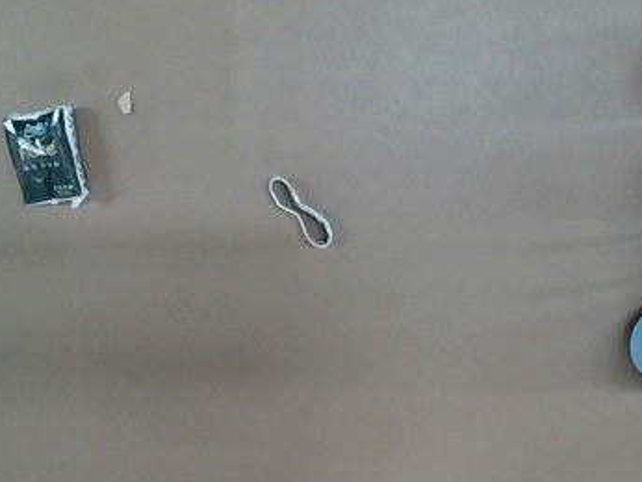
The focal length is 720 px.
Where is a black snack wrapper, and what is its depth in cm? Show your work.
Position in the image: (49, 158)
Edges: (36, 112), (55, 205)
Size in the image = sqrt((55 - 36)**2 + (205 - 112)**2) = 95 px
Real size ~ 7.7 cm
Distance from the camera = focal length * real size / size in the image = 720 * 7.7 / 95 = 58.4 cm
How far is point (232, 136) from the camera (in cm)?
61.4
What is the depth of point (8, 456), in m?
0.69
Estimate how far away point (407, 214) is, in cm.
62.9
